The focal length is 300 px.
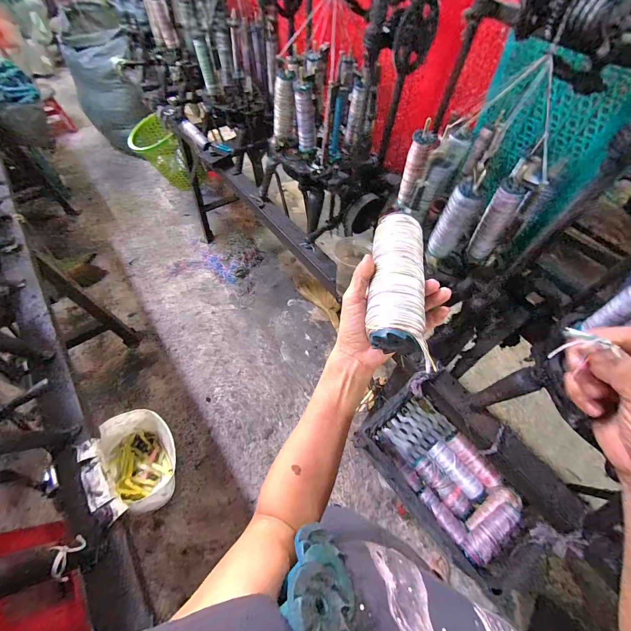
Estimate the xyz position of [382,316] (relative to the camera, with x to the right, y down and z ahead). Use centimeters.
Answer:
(6.5, 0.1, 28.8)

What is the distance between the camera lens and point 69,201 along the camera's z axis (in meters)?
1.841

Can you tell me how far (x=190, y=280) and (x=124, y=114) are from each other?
1.332 meters

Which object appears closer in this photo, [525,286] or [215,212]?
[525,286]

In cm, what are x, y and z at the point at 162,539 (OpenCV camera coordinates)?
(-51.6, 75.8, 100.9)

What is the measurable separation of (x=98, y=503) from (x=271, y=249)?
4.825 ft

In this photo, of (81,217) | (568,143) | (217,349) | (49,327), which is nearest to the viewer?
(568,143)

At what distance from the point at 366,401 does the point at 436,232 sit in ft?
1.900

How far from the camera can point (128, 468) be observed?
677 millimetres

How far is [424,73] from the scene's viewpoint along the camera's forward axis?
77.5 centimetres

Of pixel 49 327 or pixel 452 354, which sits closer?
pixel 452 354

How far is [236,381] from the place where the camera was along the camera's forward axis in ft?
4.474

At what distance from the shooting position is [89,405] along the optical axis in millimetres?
1212

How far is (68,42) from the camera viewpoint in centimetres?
168.5

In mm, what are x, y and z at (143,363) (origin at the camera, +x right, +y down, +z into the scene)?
(-808, 224, 1405)

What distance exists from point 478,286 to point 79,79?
2.578 m

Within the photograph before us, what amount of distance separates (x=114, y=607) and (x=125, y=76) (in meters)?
2.100

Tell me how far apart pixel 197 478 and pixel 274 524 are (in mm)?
1004

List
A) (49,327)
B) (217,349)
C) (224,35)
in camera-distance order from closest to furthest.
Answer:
(49,327) < (224,35) < (217,349)

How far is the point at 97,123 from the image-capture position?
203.8cm

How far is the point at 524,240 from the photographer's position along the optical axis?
1.897 feet

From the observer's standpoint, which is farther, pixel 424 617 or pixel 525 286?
pixel 525 286

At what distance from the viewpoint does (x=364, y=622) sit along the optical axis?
204 mm
